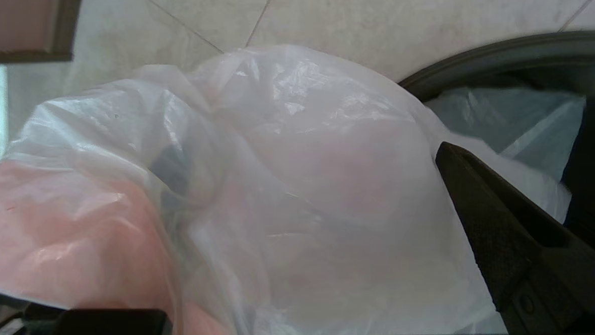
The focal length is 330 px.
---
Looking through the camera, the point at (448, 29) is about 0.369m away.
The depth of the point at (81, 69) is 0.592m.
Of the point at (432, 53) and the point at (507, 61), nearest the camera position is the point at (507, 61).
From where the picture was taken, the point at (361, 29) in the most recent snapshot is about 0.402m away.
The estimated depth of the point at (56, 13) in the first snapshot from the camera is 0.536m.
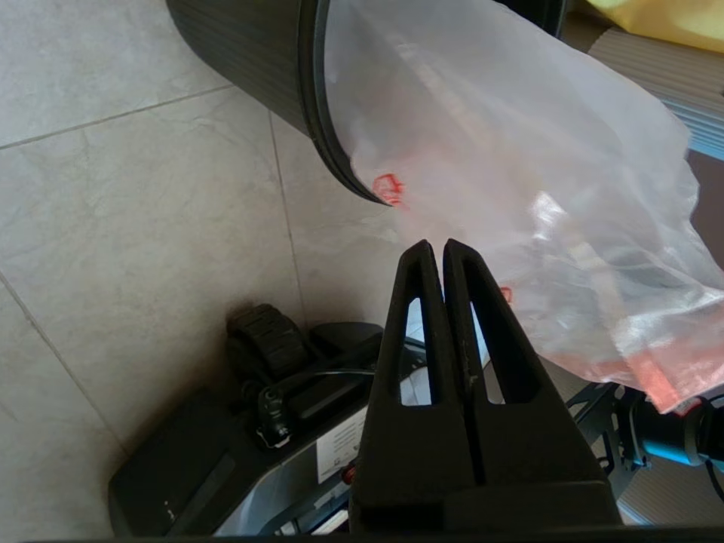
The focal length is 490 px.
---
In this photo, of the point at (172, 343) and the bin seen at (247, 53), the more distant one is the point at (172, 343).
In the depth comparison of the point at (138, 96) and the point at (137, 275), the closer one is the point at (138, 96).
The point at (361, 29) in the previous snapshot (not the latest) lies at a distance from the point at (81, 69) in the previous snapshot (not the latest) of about 0.521m.
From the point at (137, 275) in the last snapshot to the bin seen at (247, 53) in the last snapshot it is 0.323m.
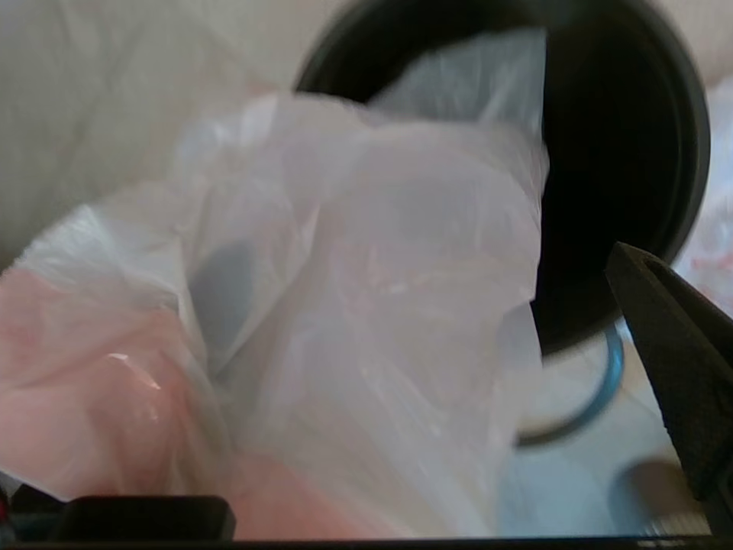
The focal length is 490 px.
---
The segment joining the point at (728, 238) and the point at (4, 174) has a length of 0.782m.
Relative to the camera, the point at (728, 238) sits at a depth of 0.431m.
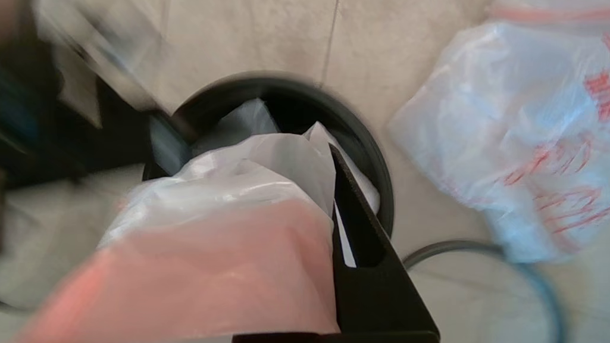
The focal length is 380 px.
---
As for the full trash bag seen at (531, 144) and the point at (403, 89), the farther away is the point at (403, 89).
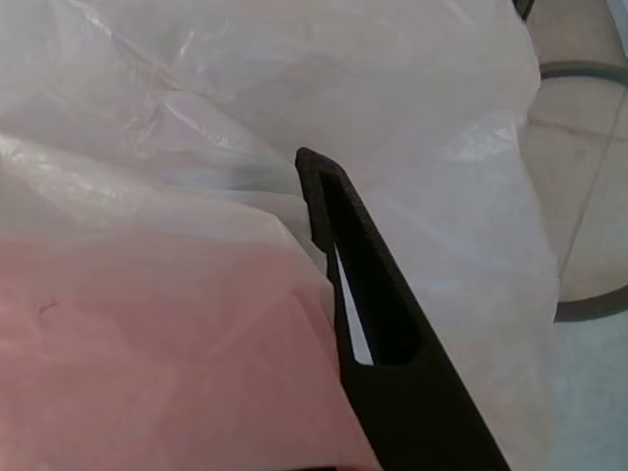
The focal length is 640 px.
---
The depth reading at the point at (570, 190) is 0.642m.
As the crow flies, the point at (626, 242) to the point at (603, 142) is 0.104m.
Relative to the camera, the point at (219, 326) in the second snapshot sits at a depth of 0.687m.
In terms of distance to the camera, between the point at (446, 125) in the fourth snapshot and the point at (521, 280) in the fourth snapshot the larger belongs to the point at (521, 280) in the fourth snapshot.
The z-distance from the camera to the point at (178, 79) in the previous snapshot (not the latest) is 0.654m.
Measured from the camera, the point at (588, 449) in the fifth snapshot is 0.731m away.
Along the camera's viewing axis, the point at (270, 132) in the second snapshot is 0.591m out.
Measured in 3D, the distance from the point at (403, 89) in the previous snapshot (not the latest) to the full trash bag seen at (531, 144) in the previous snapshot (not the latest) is 0.192m.
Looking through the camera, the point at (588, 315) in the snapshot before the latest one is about 0.558m away.
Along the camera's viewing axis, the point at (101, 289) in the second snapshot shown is 0.556m out.
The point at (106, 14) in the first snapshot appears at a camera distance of 0.538m.
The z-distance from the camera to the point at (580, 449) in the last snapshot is 0.732m.
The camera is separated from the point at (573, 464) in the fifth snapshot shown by 0.739m.
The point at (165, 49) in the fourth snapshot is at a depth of 0.652m.
